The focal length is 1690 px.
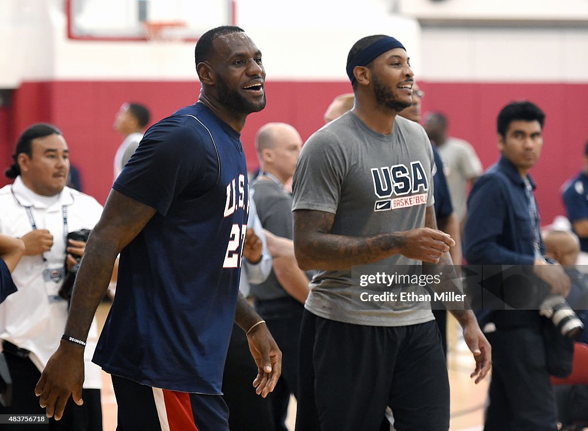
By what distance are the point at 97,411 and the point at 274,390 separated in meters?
1.44

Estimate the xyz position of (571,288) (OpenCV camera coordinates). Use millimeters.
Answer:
(1517, 401, 9273)

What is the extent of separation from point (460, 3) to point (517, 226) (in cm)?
1650

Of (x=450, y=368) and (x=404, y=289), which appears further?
(x=450, y=368)

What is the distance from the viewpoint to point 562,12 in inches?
996

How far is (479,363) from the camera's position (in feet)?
22.8

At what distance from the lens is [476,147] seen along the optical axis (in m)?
25.3

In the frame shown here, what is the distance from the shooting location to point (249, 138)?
23469mm

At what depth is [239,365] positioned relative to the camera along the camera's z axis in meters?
8.13

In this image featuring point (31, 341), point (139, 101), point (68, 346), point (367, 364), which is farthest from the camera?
point (139, 101)

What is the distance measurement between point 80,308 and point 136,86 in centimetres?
1829

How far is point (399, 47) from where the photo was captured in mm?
6914

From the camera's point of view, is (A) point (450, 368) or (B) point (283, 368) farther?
(A) point (450, 368)

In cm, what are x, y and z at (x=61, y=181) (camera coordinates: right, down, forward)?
(-118, -17, 857)

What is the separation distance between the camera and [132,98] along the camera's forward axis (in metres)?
23.1

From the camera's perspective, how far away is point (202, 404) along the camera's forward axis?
17.7 feet

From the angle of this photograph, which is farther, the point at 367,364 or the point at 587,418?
the point at 587,418

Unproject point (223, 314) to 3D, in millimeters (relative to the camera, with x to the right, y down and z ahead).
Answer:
(-232, 325, 5590)

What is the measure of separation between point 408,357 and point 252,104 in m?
1.50

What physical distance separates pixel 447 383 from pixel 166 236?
1.96 metres

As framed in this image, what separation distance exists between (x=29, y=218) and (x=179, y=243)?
3.16 metres

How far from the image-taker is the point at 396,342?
666 centimetres

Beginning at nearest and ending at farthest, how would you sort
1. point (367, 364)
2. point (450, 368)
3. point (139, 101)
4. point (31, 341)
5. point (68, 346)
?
point (68, 346)
point (367, 364)
point (31, 341)
point (450, 368)
point (139, 101)
